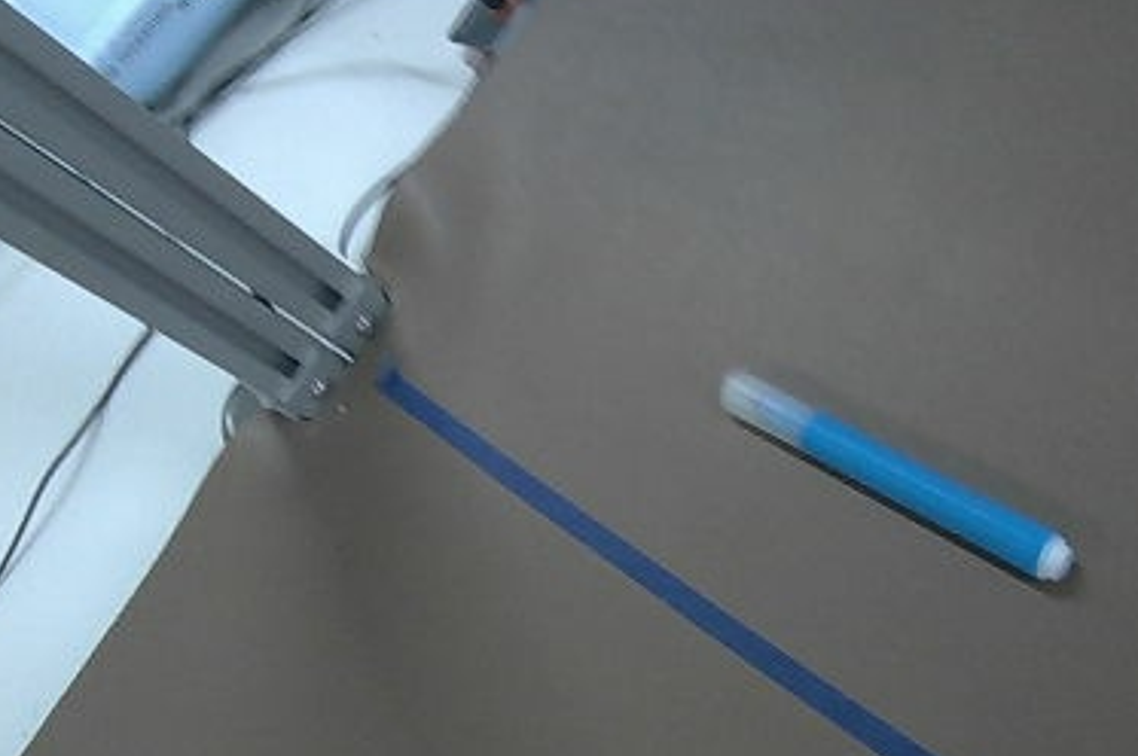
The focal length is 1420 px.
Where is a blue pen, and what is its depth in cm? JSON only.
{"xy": [980, 522], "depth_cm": 47.7}
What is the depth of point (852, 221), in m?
0.55
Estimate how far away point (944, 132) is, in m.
0.55
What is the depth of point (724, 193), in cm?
57.7
